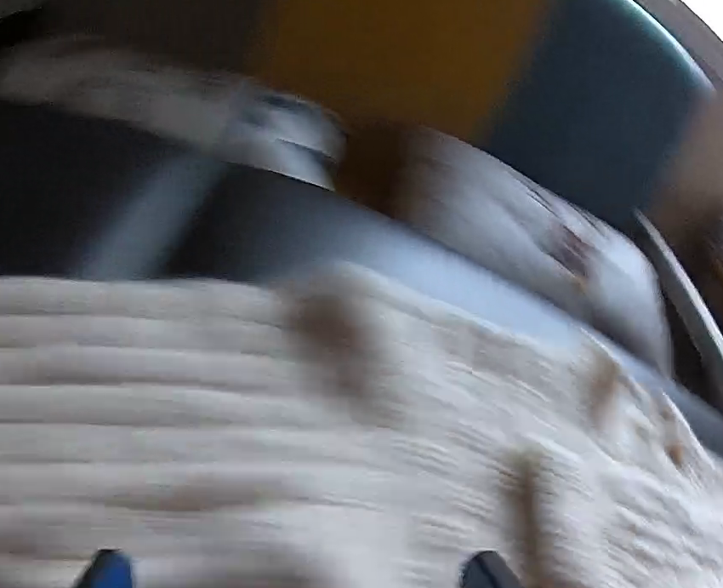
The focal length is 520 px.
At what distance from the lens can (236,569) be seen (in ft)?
0.42

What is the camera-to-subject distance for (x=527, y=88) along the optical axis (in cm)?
79.4

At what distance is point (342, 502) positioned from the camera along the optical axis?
164 millimetres

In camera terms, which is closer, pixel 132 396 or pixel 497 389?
pixel 132 396

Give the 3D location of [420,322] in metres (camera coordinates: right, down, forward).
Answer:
(0.029, 0.014, 0.255)

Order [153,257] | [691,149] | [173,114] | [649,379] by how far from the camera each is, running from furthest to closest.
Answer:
[691,149] → [173,114] → [649,379] → [153,257]

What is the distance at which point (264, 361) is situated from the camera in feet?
0.64

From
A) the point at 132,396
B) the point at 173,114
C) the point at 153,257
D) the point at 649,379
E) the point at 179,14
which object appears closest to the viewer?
the point at 132,396

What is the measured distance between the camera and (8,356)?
5.87 inches

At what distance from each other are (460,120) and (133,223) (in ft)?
2.22

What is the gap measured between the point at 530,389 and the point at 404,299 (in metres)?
0.09

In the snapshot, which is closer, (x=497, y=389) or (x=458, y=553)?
(x=458, y=553)

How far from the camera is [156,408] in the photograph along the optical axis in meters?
0.16

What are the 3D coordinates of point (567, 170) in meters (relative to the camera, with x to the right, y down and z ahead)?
(0.362, -0.229, 0.861)

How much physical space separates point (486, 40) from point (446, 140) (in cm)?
19.1

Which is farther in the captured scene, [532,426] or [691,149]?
[691,149]

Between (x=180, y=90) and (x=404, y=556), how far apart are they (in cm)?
58.7

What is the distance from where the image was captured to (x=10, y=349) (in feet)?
0.50

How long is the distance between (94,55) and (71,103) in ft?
0.40

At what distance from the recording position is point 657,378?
43.3 cm

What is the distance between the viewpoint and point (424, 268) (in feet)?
1.11

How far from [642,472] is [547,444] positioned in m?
0.09

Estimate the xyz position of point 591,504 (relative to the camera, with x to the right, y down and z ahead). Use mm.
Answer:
(121, 100, 235)
